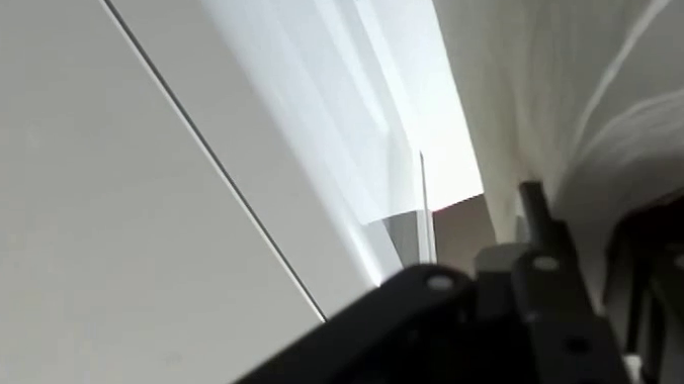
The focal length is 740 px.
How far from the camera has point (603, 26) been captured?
13.7cm

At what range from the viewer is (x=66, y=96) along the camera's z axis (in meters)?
0.305

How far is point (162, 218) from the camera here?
1.123 feet

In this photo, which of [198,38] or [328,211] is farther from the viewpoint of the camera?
[328,211]

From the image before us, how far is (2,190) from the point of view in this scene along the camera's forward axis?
0.335 metres

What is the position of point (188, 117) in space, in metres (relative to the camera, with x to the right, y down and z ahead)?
(-0.062, -0.031, 0.313)

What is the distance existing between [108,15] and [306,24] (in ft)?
0.710

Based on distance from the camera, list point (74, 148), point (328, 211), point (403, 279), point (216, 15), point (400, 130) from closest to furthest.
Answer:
point (403, 279), point (216, 15), point (74, 148), point (328, 211), point (400, 130)

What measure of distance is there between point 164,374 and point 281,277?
93 millimetres

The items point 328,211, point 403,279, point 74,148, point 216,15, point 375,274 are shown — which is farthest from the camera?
point 375,274

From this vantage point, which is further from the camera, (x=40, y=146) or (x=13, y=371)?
(x=13, y=371)

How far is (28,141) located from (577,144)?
249mm

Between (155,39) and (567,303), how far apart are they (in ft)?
0.721

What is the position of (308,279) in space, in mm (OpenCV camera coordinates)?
(-15, 42, 365)

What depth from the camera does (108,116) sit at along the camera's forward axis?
310 millimetres

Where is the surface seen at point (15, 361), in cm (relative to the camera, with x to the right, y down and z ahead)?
(-16.2, 8.4, 40.2)

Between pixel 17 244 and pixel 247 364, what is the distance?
0.126 meters

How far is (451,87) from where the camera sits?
63.9cm

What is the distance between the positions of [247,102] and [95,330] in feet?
0.507

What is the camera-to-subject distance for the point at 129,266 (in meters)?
0.360

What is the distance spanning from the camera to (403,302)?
0.378 ft

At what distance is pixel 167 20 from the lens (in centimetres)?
28.5

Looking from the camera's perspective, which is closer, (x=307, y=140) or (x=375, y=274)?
(x=307, y=140)
